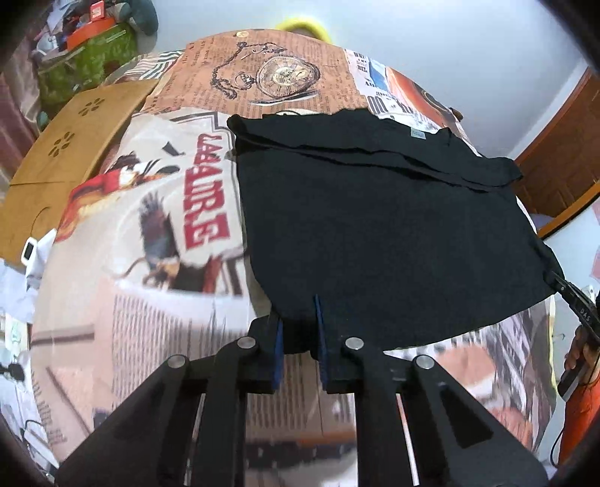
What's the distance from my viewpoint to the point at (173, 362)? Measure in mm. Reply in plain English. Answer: From where the picture was taken, the point at (173, 362) is about 64 millimetres away.
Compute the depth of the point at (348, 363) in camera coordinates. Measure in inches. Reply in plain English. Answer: The point at (348, 363) lies at roughly 2.8 inches from the camera.
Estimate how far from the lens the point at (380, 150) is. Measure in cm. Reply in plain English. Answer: Along the camera's viewing axis, the point at (380, 150) is 22.6 centimetres out.
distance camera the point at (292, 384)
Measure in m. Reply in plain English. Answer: The camera is separated from the point at (292, 384) by 0.124 metres.
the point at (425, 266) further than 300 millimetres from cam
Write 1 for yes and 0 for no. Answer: 0
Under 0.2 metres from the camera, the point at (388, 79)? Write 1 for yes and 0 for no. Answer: 0
